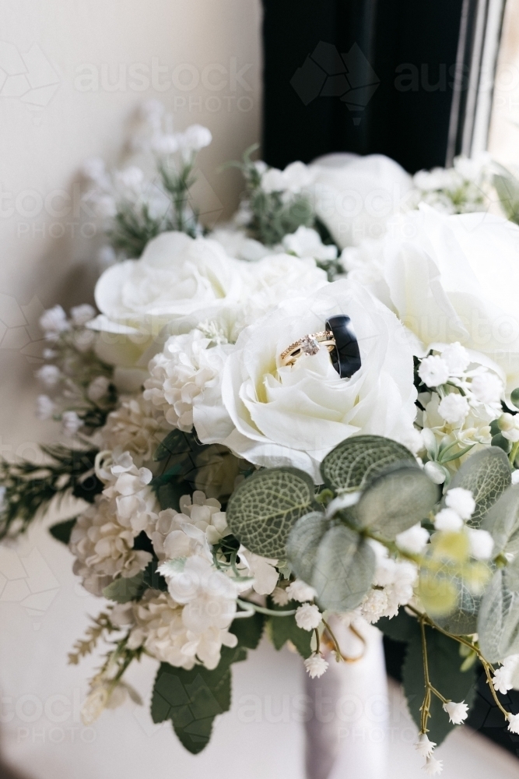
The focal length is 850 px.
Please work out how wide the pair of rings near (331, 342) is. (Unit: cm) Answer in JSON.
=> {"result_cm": 2.8}
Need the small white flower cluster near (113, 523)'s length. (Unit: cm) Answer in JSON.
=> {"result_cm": 5.9}
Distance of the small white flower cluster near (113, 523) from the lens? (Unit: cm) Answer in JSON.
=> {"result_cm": 34.8}
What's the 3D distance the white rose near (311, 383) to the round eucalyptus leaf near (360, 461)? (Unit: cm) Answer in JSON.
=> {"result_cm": 3.6}
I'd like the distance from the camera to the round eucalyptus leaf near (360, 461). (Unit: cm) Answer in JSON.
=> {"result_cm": 27.7}
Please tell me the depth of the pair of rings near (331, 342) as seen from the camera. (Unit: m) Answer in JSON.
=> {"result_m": 0.305}
